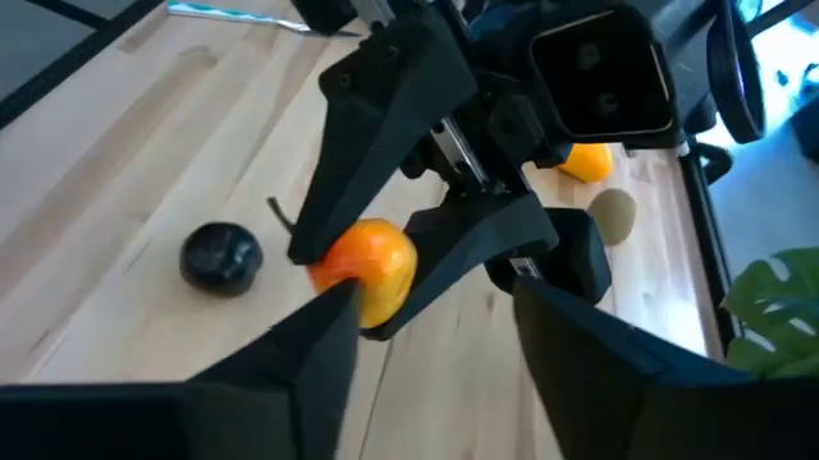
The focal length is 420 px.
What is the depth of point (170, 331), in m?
0.30
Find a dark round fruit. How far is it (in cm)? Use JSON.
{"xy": [220, 256], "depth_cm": 29.9}
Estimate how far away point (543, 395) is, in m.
0.09
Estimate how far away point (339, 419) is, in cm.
8.6
